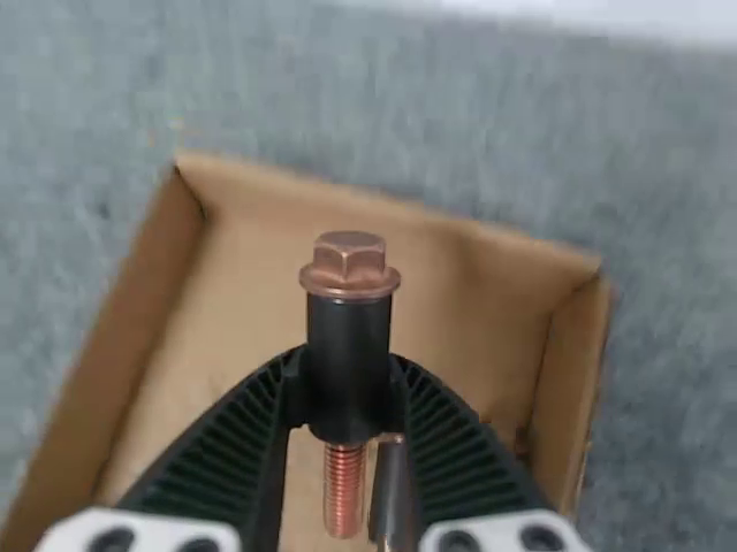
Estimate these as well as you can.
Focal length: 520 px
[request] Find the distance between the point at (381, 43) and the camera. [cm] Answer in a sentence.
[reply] The point at (381, 43) sits about 26.1 cm away.
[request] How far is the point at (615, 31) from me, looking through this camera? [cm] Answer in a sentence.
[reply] That's 26.2 cm.
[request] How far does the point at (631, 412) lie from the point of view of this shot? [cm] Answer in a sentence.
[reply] That's 19.9 cm.
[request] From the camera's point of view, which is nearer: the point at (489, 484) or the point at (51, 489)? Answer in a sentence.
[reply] That's the point at (489, 484).
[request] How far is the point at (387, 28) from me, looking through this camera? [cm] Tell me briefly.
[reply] Close to 26.5 cm.
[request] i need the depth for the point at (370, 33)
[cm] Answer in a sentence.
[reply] It's roughly 26.3 cm from the lens.
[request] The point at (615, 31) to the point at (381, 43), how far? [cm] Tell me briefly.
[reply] ~11.8 cm
